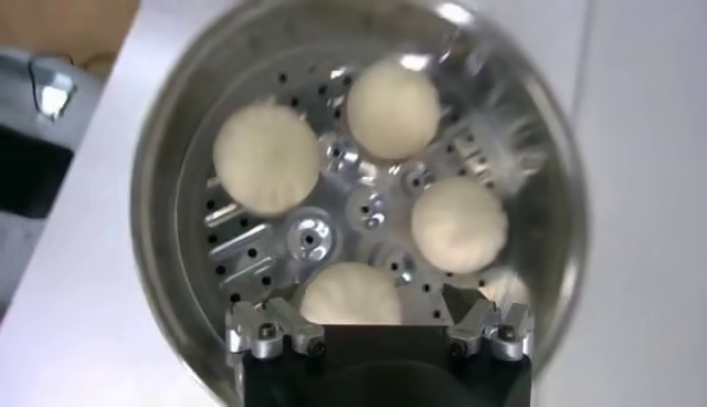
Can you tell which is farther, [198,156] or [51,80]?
[51,80]

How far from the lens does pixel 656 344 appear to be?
0.432 m

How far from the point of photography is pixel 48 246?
363mm

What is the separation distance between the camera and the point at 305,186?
0.252m

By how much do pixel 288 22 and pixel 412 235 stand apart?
18.4cm

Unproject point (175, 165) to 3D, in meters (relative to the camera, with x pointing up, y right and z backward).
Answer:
(0.026, -0.118, -0.233)

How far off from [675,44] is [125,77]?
63.5 cm

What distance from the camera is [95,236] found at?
0.373 meters

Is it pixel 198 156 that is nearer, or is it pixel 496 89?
pixel 198 156

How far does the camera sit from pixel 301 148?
24.6 cm

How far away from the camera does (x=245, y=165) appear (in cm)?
23.7

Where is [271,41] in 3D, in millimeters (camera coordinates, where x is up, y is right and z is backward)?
(119, -63, -263)

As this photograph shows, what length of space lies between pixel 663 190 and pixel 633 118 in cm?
9.7

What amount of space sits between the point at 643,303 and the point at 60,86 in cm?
122.5

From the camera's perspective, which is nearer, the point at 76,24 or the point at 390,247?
the point at 390,247

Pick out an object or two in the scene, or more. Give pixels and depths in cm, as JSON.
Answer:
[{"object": "baozi", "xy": [350, 296], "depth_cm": 24.4}]

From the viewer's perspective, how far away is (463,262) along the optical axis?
0.271 m

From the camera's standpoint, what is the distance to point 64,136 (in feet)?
2.772
